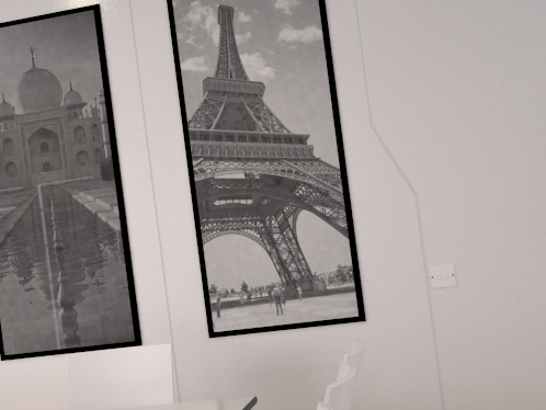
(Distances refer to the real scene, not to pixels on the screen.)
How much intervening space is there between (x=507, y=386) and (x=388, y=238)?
0.89m

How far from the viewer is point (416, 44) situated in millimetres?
4818

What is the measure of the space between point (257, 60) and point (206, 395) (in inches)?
66.9

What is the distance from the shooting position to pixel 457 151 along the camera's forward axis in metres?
4.77

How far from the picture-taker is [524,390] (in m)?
4.68

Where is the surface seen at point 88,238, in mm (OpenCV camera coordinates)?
(-957, 172, 4980)

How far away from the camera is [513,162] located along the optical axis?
15.5 feet

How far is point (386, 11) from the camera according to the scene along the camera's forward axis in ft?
15.9

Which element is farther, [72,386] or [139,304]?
[139,304]

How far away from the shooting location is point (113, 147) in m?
4.99

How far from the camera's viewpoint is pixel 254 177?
16.0 feet

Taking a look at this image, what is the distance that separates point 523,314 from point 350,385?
251 centimetres

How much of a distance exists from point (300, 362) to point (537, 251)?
1.24 m

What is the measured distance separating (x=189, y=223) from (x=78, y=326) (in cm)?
80

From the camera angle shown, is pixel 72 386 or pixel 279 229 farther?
pixel 279 229

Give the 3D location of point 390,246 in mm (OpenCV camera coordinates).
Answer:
(567, 202, 4794)

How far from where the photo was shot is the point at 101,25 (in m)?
5.02

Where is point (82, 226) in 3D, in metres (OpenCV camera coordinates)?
(-0.99, 0.11, 4.99)

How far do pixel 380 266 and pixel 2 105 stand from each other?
214cm

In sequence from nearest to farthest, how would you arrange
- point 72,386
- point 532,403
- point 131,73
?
1. point 72,386
2. point 532,403
3. point 131,73

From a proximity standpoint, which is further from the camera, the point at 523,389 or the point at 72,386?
the point at 523,389

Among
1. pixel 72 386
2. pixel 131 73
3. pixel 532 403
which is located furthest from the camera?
pixel 131 73

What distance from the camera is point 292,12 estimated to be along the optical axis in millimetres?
4886
